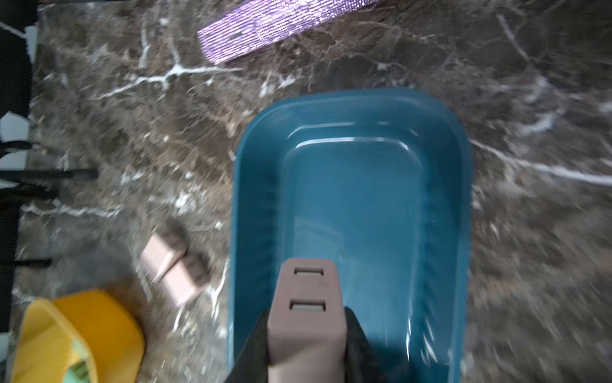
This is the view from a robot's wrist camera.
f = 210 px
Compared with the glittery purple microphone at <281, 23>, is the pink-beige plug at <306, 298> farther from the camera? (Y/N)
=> N.
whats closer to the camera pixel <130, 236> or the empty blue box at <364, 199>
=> That would be the empty blue box at <364, 199>.
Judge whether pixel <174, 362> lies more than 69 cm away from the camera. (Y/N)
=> N.
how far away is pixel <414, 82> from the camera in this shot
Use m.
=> I'd estimate 0.194 m.
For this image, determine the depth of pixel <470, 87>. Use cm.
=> Maybe 18.1 cm.
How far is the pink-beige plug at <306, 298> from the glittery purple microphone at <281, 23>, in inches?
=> Estimated: 10.0 in.
